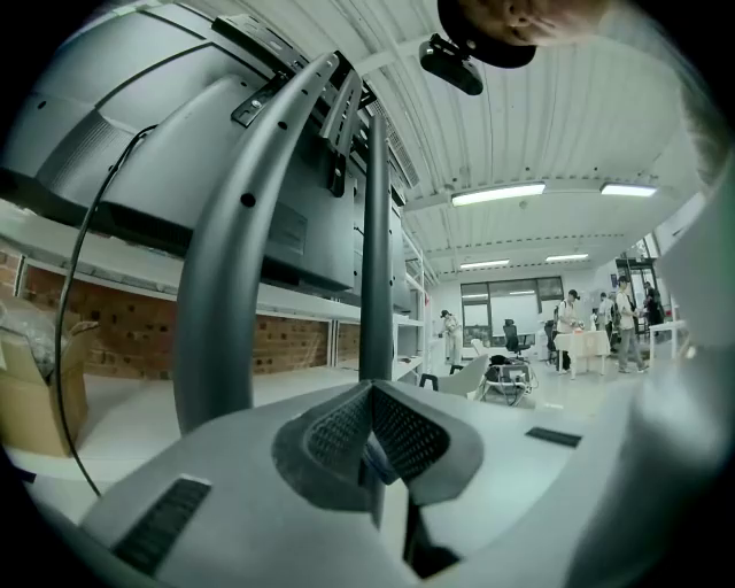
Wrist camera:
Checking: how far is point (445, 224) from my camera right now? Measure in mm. 2873
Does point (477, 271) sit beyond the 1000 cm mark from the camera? no
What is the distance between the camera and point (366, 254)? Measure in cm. 25.9
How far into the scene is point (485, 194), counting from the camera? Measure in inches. 64.0
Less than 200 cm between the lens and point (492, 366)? yes
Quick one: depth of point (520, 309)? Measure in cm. 375.6
